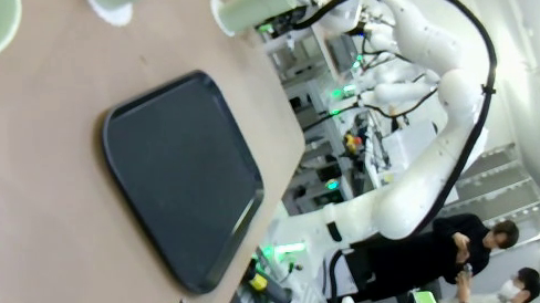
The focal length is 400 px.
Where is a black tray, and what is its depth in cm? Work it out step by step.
Position in the image: (183, 166)
Opposite edges: (146, 94), (231, 259)
Size in pixels = √((231 − 146)² + (259 − 94)²) = 186 px
Real size ≈ 26.4 cm
Distance from the camera = focal length × real size ÷ size in pixels = 400 × 26.4 ÷ 186 = 56.8 cm
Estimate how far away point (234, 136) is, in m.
0.732
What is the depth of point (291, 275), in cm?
103.5
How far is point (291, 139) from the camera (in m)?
1.040
